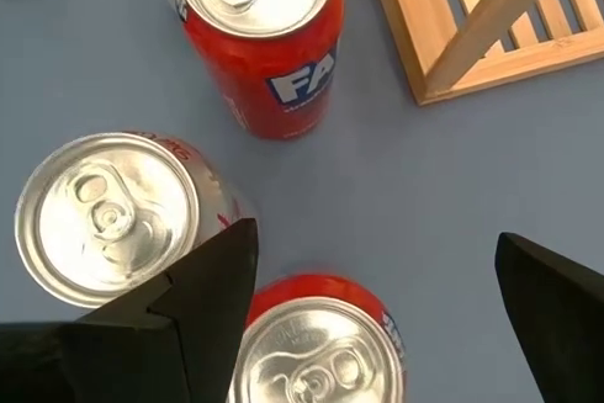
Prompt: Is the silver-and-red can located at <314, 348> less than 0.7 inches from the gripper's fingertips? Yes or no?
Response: no

